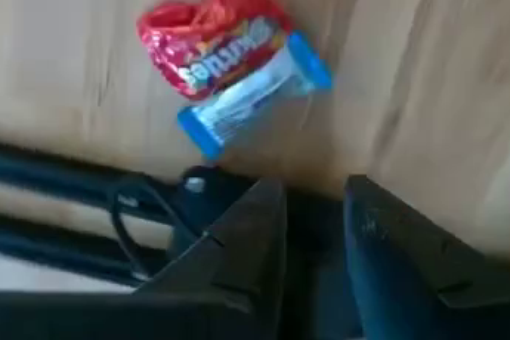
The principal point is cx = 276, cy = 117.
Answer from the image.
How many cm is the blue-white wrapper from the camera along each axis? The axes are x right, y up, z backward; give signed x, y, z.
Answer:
(-1.3, 0.7, -26.2)
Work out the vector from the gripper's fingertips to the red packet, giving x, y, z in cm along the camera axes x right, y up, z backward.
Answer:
(-4.6, 5.6, -14.2)
